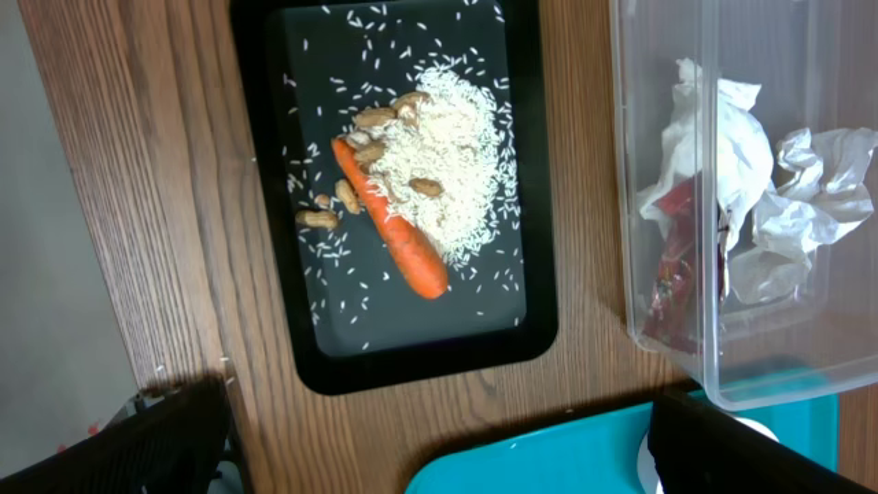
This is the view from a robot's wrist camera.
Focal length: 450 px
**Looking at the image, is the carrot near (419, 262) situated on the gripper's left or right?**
left

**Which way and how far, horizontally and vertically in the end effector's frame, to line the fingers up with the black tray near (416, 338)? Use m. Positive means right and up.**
(-0.019, -0.142)

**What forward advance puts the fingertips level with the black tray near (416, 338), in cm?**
20.9

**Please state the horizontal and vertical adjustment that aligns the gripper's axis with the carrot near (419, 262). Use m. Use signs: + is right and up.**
(-0.015, -0.074)

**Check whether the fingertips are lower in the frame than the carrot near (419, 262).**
yes

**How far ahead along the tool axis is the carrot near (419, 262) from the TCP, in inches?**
8.0

